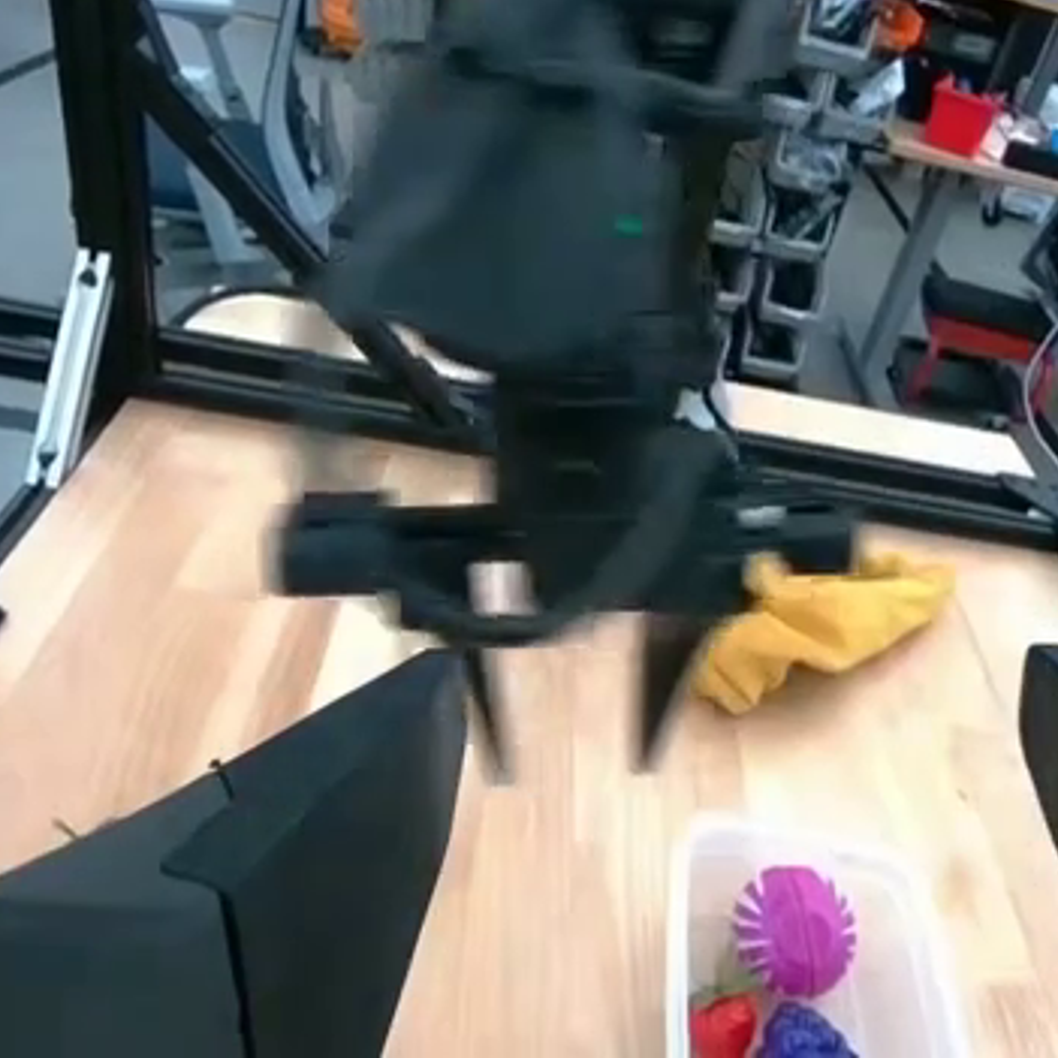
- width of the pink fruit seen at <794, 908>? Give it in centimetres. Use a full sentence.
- Width-wise, the pink fruit seen at <794, 908> comes in at 5 centimetres.
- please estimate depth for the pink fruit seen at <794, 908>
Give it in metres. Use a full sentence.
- The camera sees the pink fruit seen at <794, 908> at a depth of 0.42 metres.
